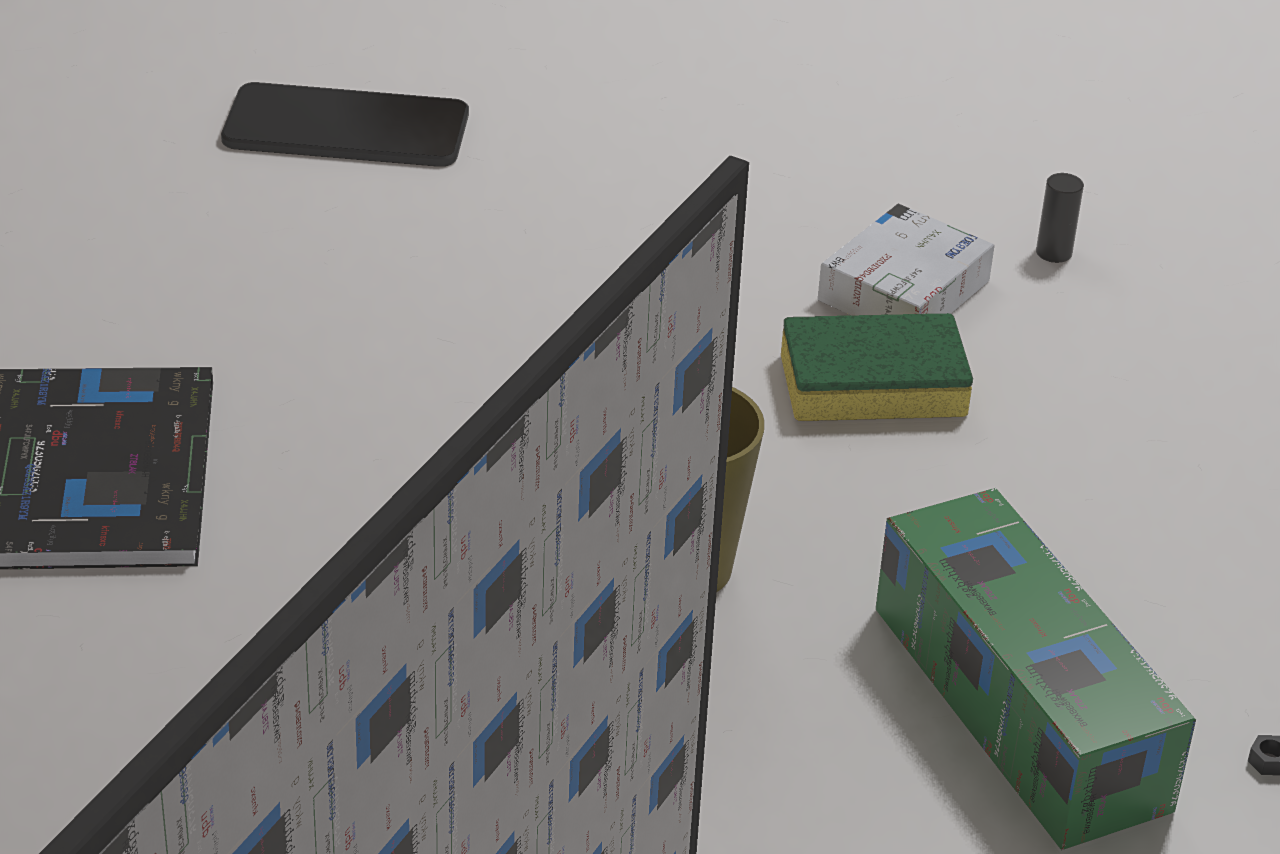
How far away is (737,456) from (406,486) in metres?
0.638

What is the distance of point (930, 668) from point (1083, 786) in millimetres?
138

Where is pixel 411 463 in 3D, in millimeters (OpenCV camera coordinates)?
(-132, 21, 1592)

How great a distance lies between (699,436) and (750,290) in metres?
0.737

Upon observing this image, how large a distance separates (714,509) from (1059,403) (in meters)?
0.649

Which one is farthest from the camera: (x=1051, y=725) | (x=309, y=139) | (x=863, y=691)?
(x=309, y=139)

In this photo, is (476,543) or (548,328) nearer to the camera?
(476,543)

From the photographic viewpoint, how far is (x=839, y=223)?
180.5cm

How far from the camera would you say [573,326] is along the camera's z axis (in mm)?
883

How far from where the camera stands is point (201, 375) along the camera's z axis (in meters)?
1.629

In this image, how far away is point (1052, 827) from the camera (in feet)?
4.513

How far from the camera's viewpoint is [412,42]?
196.4cm

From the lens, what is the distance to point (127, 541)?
1.509m

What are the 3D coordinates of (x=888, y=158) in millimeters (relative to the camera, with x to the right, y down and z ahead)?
(169, -182, 1869)

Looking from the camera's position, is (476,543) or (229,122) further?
(229,122)

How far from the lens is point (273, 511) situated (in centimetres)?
155.4

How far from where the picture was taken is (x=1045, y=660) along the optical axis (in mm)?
1384
